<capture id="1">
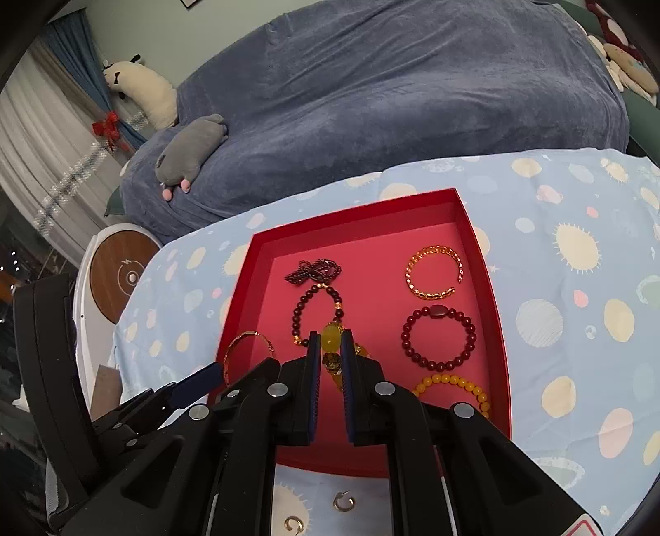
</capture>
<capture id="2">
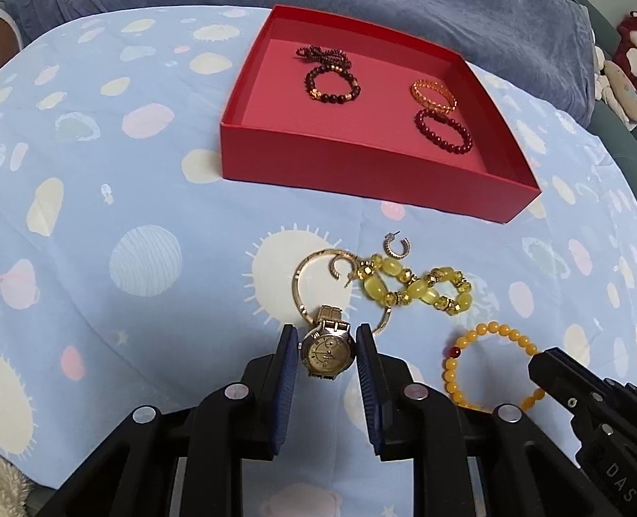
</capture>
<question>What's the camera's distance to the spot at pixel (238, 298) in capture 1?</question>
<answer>Approximately 26.3 cm</answer>
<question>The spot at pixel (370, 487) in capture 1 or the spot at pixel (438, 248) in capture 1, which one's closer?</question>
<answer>The spot at pixel (370, 487) in capture 1</answer>
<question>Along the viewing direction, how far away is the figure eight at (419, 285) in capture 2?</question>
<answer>Approximately 18.6 cm</answer>
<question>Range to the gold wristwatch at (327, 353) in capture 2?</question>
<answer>Approximately 12.1 cm</answer>
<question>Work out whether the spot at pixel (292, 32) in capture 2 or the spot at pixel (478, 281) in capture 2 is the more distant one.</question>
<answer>The spot at pixel (292, 32) in capture 2</answer>
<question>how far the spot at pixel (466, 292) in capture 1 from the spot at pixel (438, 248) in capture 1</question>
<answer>Approximately 5.7 cm</answer>
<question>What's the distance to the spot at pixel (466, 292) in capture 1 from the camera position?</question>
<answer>Approximately 20.9 cm</answer>
